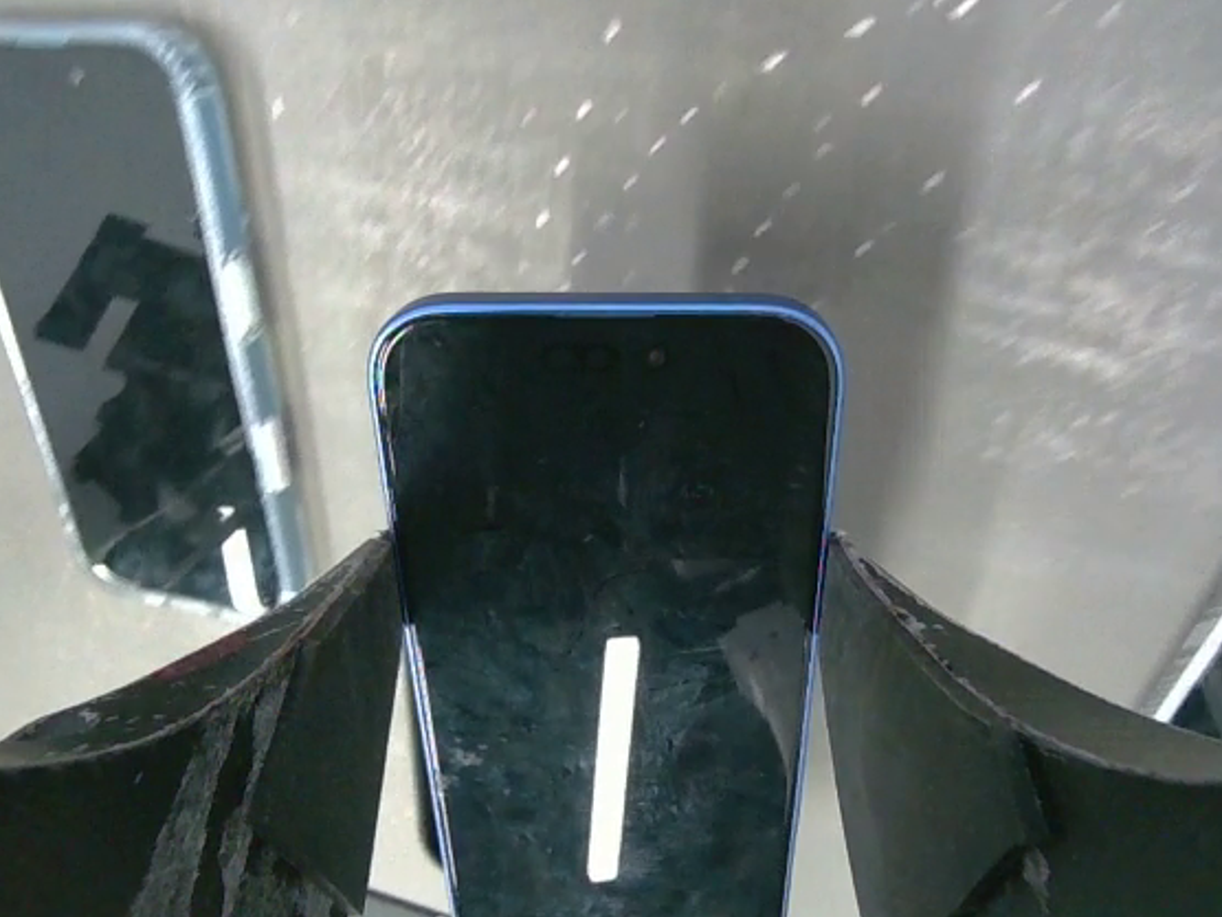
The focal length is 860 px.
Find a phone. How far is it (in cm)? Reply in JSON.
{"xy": [82, 130], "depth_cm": 18.8}
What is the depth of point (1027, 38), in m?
0.143
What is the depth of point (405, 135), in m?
0.180
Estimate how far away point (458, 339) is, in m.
0.129
